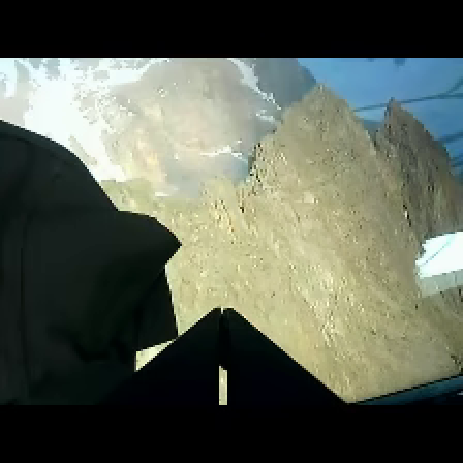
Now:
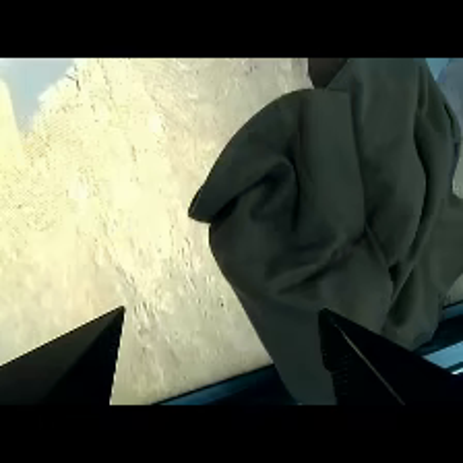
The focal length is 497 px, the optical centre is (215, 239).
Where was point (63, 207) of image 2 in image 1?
[203, 256]
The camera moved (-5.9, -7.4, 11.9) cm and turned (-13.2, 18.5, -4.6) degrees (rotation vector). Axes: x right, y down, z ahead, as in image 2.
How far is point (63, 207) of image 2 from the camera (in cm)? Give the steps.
In image 1: (203, 256)
Lens distortion: small
Corrected for the turn = (203, 256) rotated by (13.2, -18.5, 4.6) degrees = (36, 129)
Parallax in y = 129 - 207 = -78 px
Pixels from centre = 129 - 239 = -110 px
Depth = (focal length × move down - pixels from centre × move ahead) / parallax = (497 × (-7.4) - (-110) × 11.9) / (-78) = (-3677.8 - (-1309)) / (-78) = -2368.8 / (-78) = 30.4 cm
